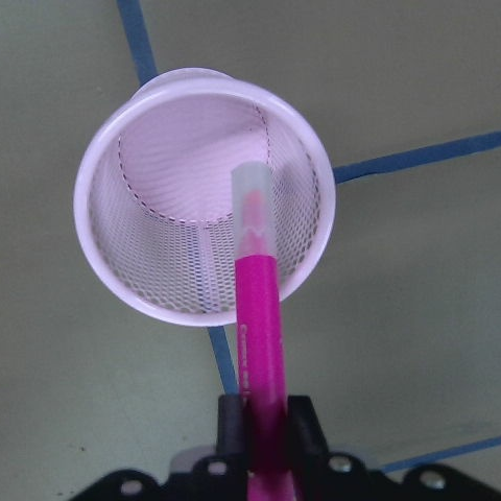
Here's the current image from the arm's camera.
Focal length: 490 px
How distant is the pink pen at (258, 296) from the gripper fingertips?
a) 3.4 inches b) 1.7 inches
b
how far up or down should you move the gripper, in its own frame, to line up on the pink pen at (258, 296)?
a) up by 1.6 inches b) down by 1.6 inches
a
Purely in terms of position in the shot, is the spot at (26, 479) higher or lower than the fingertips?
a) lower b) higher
a
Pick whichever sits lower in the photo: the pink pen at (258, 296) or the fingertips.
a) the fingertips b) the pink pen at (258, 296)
a
